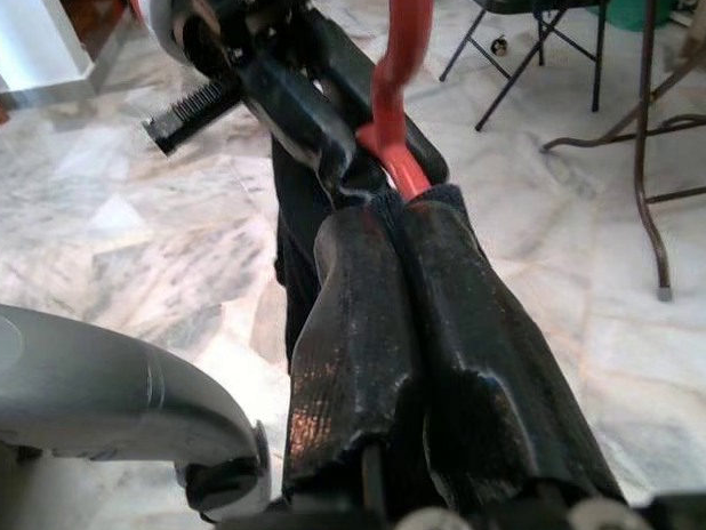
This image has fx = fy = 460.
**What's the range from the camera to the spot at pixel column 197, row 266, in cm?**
123.5cm

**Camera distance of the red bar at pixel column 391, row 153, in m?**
0.104m

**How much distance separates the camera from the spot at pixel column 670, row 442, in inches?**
31.9in

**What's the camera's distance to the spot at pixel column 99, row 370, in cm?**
31.6cm

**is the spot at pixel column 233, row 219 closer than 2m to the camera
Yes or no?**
Yes

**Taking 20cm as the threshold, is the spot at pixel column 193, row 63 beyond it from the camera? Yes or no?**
No

